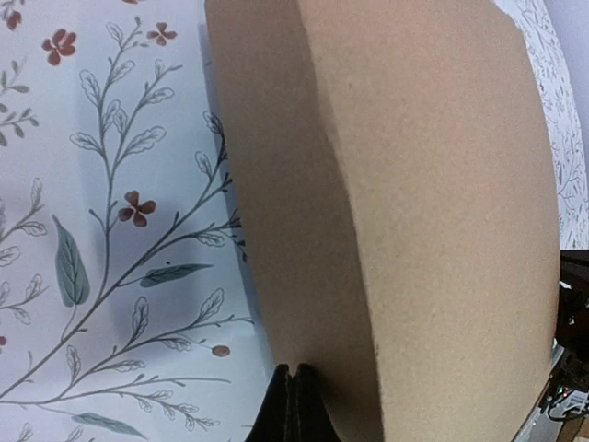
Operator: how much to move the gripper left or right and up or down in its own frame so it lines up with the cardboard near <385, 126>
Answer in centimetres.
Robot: 2.3 cm to the right, then 7.6 cm up
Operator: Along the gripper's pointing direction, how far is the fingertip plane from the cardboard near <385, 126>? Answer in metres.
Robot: roughly 0.015 m
